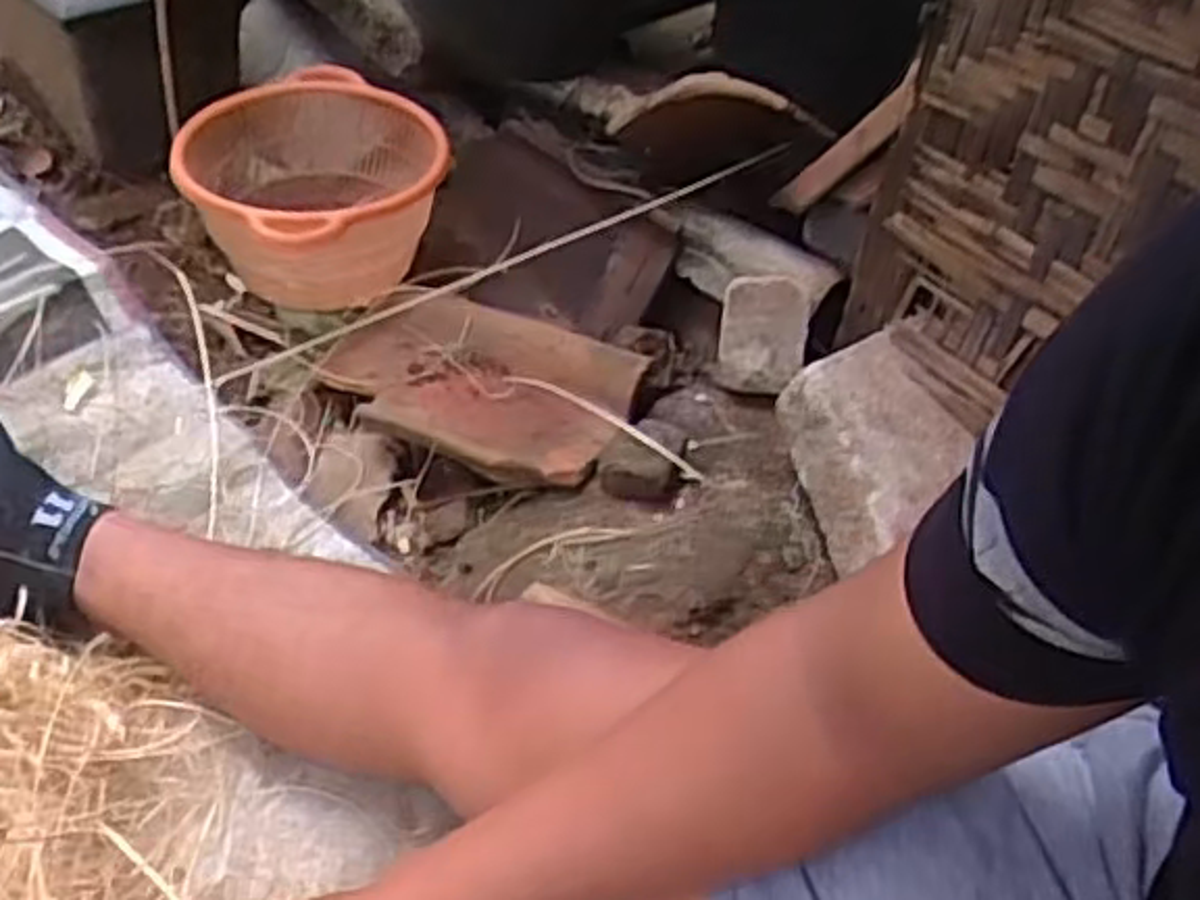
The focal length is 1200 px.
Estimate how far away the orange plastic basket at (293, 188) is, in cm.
119.0
